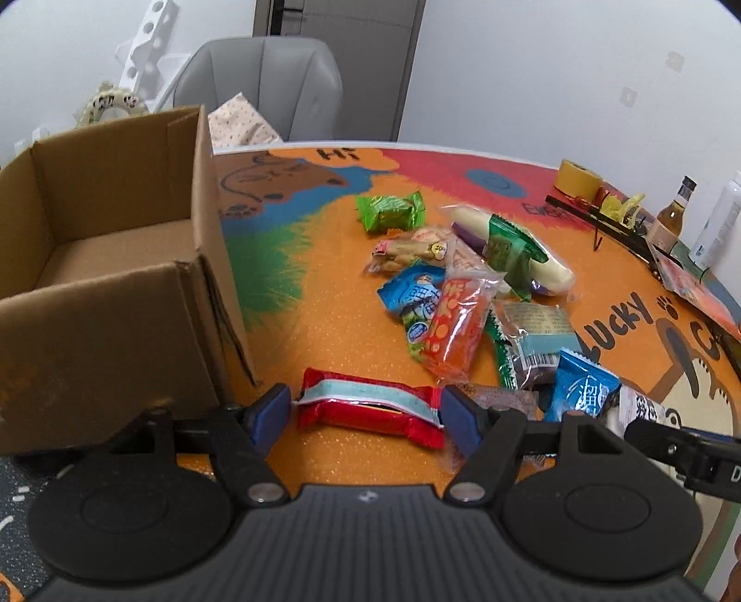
Q: If the blue packet @ (x=582, y=387) were pushed sideways toward the image's nearest edge, would it go right or left?
A: Right
Q: Copying the photo's arrangement of the blue packet @ (x=582, y=387) and the green packet @ (x=382, y=214) onto a shelf, which side would the blue packet @ (x=582, y=387) occupy, left or right?
A: Right
Q: In image coordinates where y increases downward, which object has the smaller y value: the blue packet @ (x=582, y=387) or the green packet @ (x=382, y=214)?
A: The green packet
